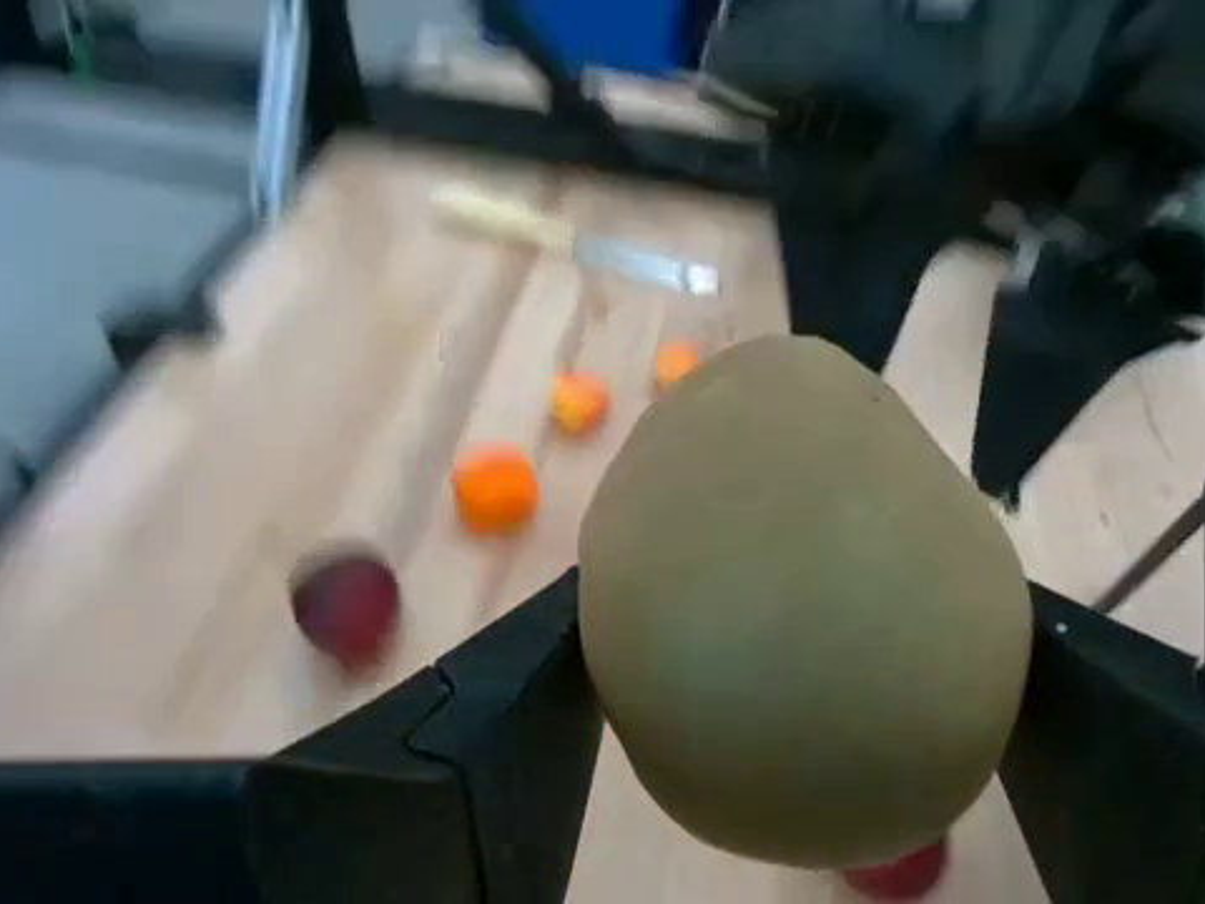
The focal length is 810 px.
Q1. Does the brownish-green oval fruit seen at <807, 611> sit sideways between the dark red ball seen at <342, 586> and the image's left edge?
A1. No

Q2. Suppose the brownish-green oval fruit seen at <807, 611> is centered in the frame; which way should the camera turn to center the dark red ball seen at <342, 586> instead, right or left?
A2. Left

